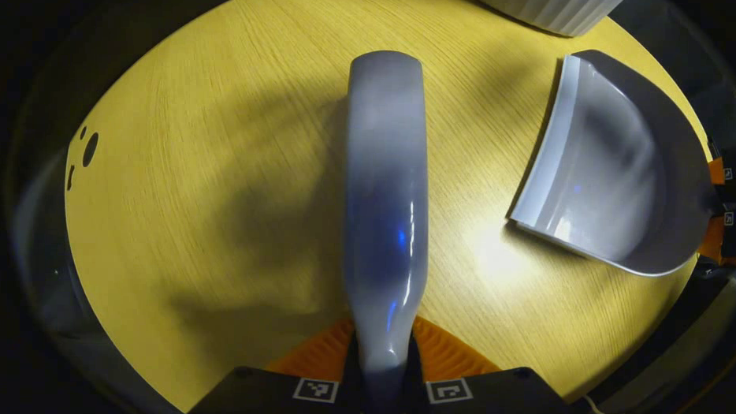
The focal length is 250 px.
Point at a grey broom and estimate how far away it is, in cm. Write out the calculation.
Position in the image: (385, 183)
Edges: (343, 266), (427, 267)
Apparent size = sqrt((427 - 343)^2 + (267 - 266)^2) = 84 px
Real size ≈ 3.3 cm
Depth = focal length * real size / apparent size = 250 * 3.3 / 84 = 9.8 cm
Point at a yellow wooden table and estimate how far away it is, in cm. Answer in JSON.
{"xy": [213, 174], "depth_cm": 12.1}
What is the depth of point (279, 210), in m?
0.121
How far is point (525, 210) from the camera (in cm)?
12.9
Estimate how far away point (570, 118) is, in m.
0.142
